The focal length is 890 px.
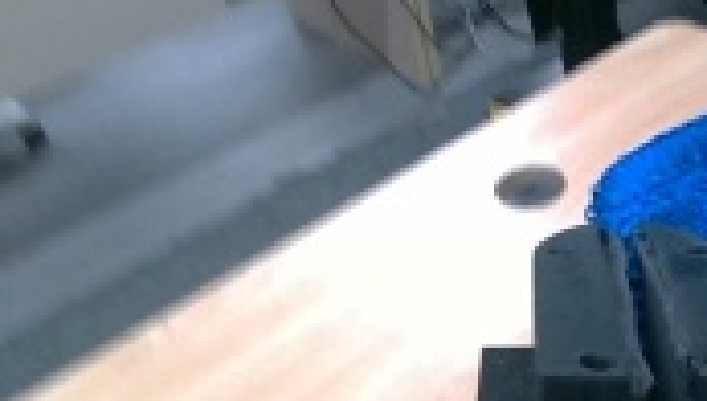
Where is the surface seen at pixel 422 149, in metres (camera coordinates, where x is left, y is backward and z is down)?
(-0.141, -1.749, -0.099)

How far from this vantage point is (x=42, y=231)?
5.943 ft

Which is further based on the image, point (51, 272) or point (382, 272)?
point (51, 272)

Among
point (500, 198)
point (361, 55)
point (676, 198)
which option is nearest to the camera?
point (676, 198)

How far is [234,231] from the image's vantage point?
166.9 centimetres

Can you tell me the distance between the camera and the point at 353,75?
6.689 feet

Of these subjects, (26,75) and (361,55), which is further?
(361,55)

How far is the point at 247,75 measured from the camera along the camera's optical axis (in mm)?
2152

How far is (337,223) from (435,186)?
0.07 m

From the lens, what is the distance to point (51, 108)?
86.82 inches

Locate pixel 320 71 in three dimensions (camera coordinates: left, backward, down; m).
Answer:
(0.063, -2.094, -0.291)

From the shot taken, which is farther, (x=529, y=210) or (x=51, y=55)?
(x=51, y=55)

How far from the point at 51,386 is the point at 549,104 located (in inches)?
15.44

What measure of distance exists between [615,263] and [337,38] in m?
2.10

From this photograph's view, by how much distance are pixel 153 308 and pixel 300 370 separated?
107.7 centimetres

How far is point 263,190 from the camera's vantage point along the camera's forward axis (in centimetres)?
175.4

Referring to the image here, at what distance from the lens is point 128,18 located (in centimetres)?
157.5

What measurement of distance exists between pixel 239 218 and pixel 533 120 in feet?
3.55

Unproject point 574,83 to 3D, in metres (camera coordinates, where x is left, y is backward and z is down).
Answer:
(-0.177, -0.696, -0.094)

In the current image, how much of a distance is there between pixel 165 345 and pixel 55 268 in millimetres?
1218

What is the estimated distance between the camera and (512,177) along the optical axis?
0.61m

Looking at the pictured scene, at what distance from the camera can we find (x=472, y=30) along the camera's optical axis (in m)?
2.08

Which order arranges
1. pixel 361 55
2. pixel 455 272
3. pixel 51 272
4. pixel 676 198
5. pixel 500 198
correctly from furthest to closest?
1. pixel 361 55
2. pixel 51 272
3. pixel 500 198
4. pixel 455 272
5. pixel 676 198
